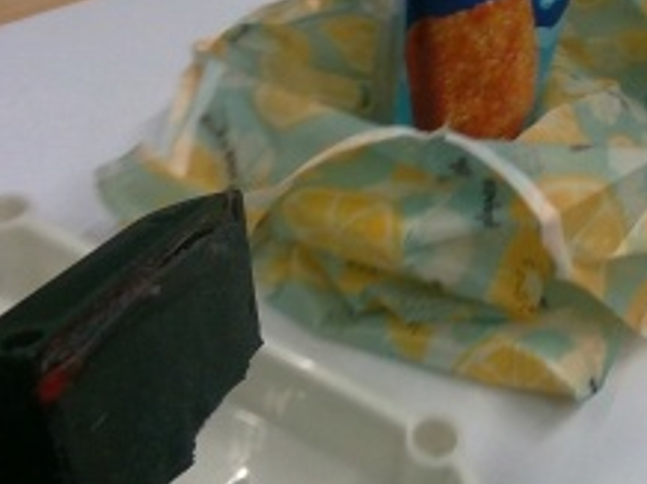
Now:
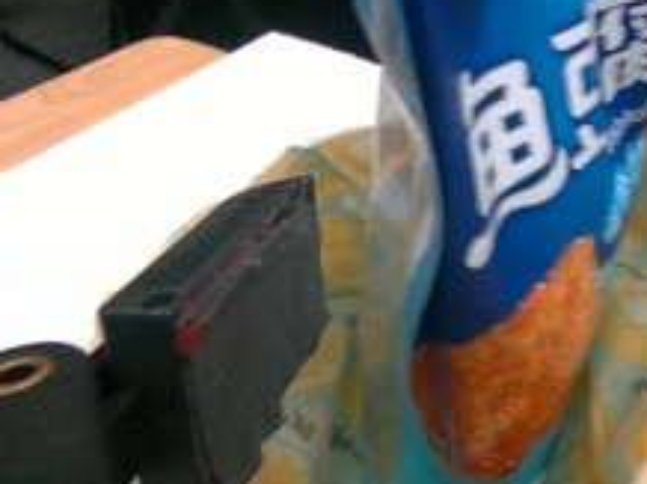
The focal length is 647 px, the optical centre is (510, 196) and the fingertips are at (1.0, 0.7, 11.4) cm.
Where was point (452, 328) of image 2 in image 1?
[433, 1]
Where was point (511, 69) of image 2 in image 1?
out of view
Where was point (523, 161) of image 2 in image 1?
out of view
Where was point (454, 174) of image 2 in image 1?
out of view
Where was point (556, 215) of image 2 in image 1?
out of view
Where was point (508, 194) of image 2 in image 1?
out of view
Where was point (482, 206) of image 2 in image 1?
out of view
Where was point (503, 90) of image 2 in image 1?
out of view
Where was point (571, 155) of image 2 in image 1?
out of view
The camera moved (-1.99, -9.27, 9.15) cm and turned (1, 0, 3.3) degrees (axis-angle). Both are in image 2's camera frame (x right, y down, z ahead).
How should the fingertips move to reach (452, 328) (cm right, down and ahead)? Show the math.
Same point in image 1: (433, 1)
Lens distortion: small
Without the rotation = (433, 1) rotated by (-1, 0, -3.3) degrees = (423, 18)
Disparity in y = 18 - 328 = -310 px
Pixels from centre = 18 - 196 = -178 px
Depth = (focal length * move down - pixels from centre * move ahead) / disparity = (647 * (-9.27) - (-178) * 9.15) / (-310) = (-5997.69 - (-1628.7)) / (-310) = -4368.99 / (-310) = 14.1 cm
Right of the camera = (x - centre x) * depth / focal length = (452 - 510) * 14.1 / 647 = -1.3 cm
Down from the camera = (y - centre y) * depth / focal length = (328 - 196) * 14.1 / 647 = 2.9 cm
From the fingertips = (right, down, depth) - fingertips = (-1.3, 2.9, 14.1) - (1.0, 0.7, 11.4) = (-2.3, 2.2, 2.7) cm
Is that point where the fingertips would close? no
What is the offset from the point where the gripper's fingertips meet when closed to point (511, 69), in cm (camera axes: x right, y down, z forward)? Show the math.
Same point in image 1: out of view, so can't triangulate
Estimated depth: about 12.8 cm
Right of the camera = (x - centre x) * depth / focal length = (511 - 510) * 12.8 / 647 = 0.0 cm
Down from the camera = (y - centre y) * depth / focal length = (69 - 196) * 12.8 / 647 = -2.5 cm
From the fingertips = (right, down, depth) - fingertips = (0.0, -2.5, 12.8) - (1.0, 0.7, 11.4) = (-1.0, -3.2, 1.4) cm
Is that point where the fingertips would close? no
